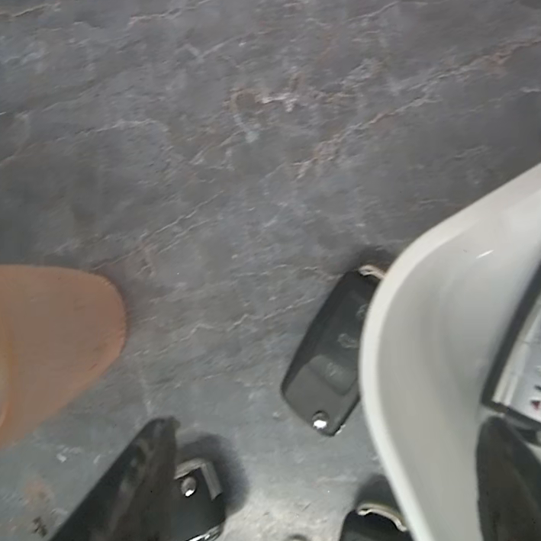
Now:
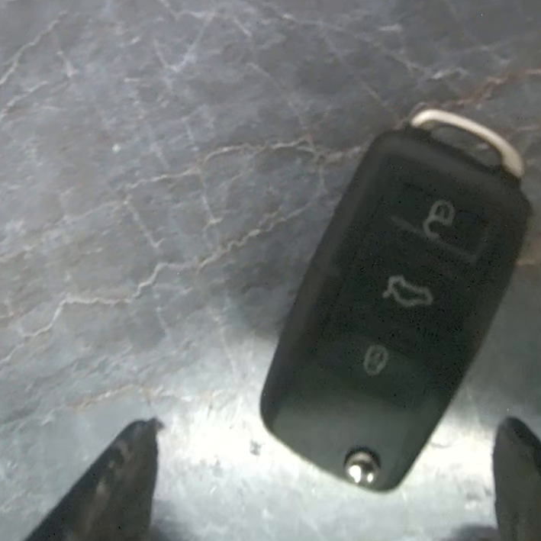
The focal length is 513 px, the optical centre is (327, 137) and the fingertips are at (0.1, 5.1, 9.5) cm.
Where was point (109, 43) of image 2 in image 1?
[239, 208]
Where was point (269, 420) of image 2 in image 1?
[284, 393]
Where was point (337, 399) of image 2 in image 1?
[314, 386]
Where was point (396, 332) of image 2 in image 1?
[340, 358]
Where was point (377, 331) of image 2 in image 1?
[332, 357]
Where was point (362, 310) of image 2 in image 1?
[326, 348]
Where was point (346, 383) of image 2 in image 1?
[318, 379]
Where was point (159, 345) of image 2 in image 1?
[238, 355]
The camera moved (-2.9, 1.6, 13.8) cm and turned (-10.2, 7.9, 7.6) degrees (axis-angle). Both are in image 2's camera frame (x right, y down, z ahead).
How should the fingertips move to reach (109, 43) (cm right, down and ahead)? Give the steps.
In image 1: (239, 208)
Lens distortion: small, but non-square pixels can throw off triangulation
Depth by eye ≈ 11.7 cm
Right of the camera = (x - centre x) · depth / focal length = (109 - 327) · 11.7 / 513 = -5.0 cm
Down from the camera = (y - centre y) · depth / focal length = (43 - 137) · 11.7 / 513 = -2.1 cm
From the fingertips = (right, down, depth) - fingertips = (-5.0, -2.1, 11.7) - (0.1, 5.1, 9.5) = (-5.1, -7.2, 2.2) cm
If I closed now, would that point be between the fingertips? no
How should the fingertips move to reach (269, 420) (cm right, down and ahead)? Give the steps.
In image 1: (284, 393)
Lens distortion: small, but non-square pixels can throw off triangulation
Depth by eye ≈ 10.1 cm
Right of the camera ≈ -1.1 cm
Down from the camera ≈ 5.2 cm
From the fingertips = (right, down, depth) - fingertips = (-1.1, 5.2, 10.1) - (0.1, 5.1, 9.5) = (-1.2, 0.1, 0.6) cm
If I closed now, would that point be between the fingertips? yes
